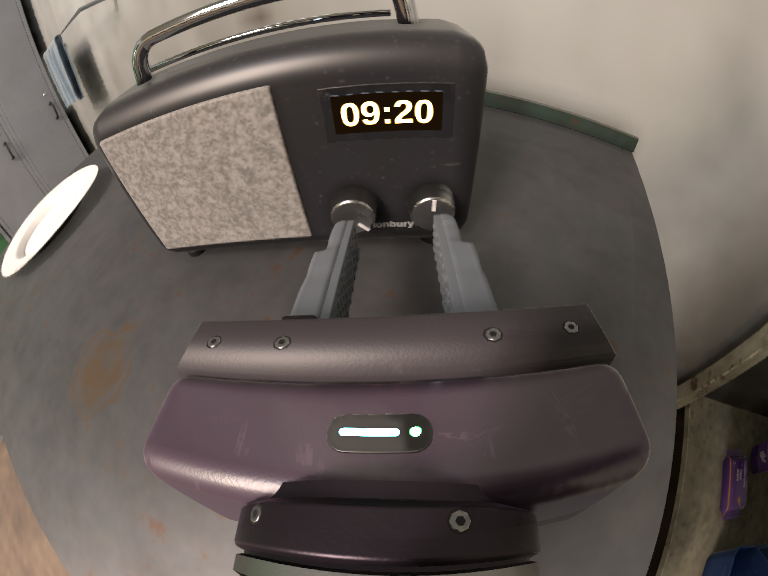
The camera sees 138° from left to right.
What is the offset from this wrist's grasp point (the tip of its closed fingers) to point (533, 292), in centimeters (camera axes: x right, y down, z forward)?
(10.1, 3.1, 5.0)

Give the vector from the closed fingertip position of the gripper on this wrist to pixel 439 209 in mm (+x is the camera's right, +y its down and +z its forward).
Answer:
(26, -17, 15)

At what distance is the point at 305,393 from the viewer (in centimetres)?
6.2

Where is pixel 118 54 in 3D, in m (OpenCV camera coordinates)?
(-0.831, -0.731, 0.555)

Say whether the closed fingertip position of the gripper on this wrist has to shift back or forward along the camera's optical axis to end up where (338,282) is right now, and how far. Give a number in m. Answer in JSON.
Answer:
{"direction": "back", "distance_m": 0.046}

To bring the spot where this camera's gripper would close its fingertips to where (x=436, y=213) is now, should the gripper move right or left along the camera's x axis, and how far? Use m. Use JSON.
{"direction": "right", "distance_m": 0.024}

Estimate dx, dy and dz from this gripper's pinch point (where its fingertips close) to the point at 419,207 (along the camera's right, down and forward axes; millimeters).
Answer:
(14, -18, 14)

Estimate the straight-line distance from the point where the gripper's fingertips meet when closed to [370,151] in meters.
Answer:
0.048

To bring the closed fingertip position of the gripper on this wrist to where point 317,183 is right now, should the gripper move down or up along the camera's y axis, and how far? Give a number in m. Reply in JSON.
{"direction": "up", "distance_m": 0.035}

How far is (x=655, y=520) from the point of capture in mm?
108

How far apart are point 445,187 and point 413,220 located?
27 millimetres

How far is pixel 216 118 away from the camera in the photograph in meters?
0.138

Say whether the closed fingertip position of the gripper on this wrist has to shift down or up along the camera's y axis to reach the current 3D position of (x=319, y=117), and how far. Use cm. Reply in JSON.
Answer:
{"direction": "up", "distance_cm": 5.9}

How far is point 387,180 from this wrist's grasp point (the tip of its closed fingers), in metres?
0.039

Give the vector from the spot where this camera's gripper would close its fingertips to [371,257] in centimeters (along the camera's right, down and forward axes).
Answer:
(-1.5, 0.5, 7.7)

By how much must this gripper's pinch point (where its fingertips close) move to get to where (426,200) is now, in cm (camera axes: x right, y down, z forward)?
(1.8, -2.1, 1.0)

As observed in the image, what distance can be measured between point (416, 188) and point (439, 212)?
0.064ft

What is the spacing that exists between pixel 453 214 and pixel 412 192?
0.089 feet

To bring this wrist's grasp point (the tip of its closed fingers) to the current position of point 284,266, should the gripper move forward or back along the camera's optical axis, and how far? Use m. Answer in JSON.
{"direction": "forward", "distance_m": 0.077}

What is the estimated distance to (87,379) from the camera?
18.3 centimetres
